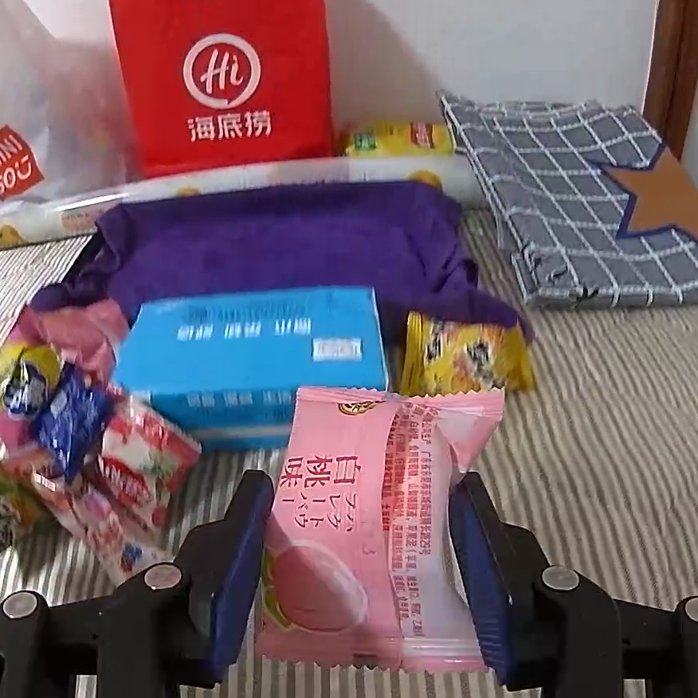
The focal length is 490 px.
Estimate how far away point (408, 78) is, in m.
0.556
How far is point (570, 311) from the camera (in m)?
0.375
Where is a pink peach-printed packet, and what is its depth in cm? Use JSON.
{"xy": [362, 585], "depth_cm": 9.3}
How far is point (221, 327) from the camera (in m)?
0.274
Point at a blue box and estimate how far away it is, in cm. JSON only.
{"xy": [221, 366], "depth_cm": 25.4}
